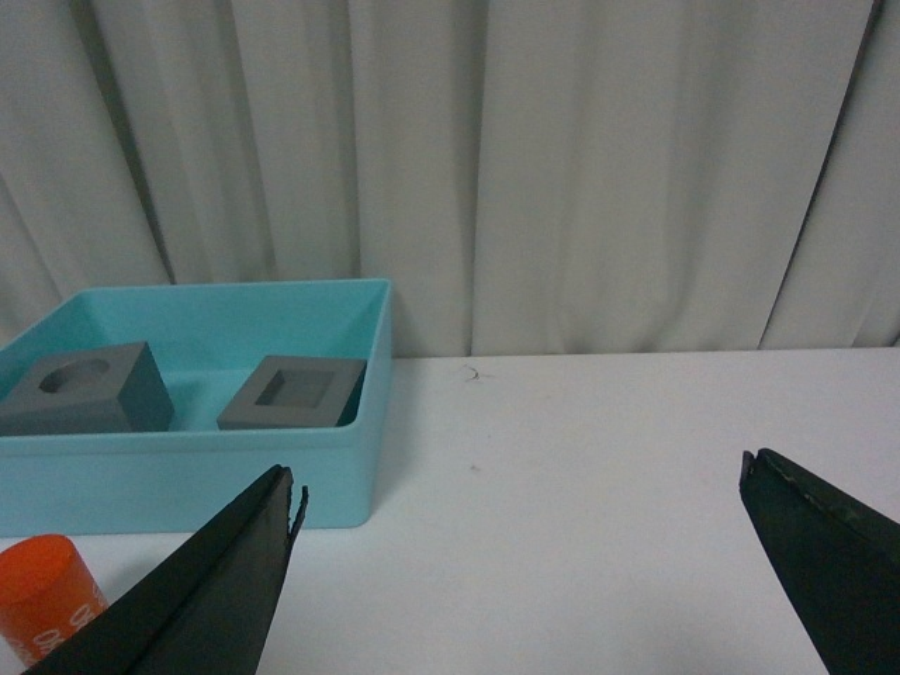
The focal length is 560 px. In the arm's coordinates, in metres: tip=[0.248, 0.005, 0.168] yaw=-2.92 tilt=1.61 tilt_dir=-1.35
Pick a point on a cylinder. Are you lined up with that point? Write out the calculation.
Cylinder: pixel (49, 598)
Going straight down, the gripper lands: below the image
Error right in the image ≈ -0.227 m
Error up in the image ≈ 0.119 m
Image right, in the arm's axes = (cos(yaw), sin(yaw)) = (cos(-2.92), sin(-2.92)) = (-0.976, -0.220)
Image up, in the arm's axes = (-sin(yaw), cos(yaw)) = (0.220, -0.976)
Move = error right · image right + error up · image up = -0.227 · (-0.976, -0.220) + 0.119 · (0.220, -0.976) = (0.248, -0.066) m
Goal = tip + move = (0.248, 0.005) + (0.248, -0.066) = (0.496, -0.061) m
Length of the move = √(0.248² + (-0.066)²) = 0.257 m
Lined up (within 0.02 m)? 0.257 ≥ 0.02, so no
